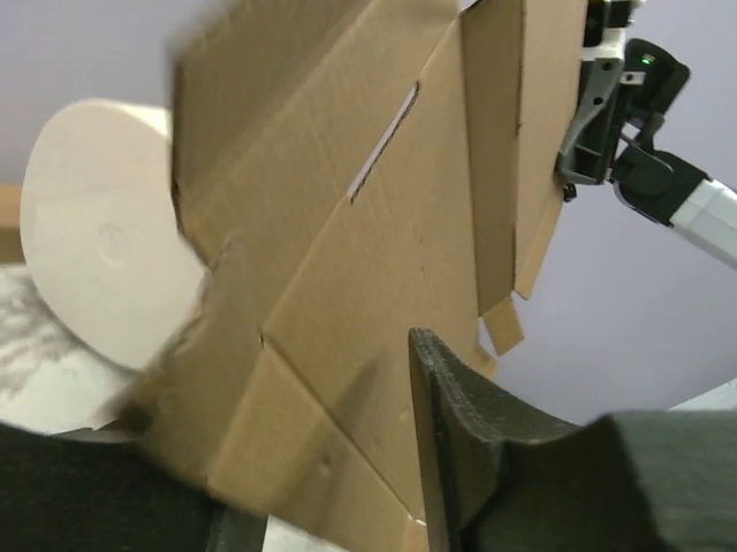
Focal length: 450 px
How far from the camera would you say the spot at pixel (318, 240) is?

121 mm

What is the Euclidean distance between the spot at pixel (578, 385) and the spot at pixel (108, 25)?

902 mm

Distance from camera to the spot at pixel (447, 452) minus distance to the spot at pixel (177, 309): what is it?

-308 mm

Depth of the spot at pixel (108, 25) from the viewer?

549 mm

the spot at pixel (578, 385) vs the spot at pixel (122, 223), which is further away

the spot at pixel (578, 385)

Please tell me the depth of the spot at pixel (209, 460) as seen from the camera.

72 mm

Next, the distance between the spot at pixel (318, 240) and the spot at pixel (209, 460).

64 mm

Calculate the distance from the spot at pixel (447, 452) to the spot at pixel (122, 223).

390 mm

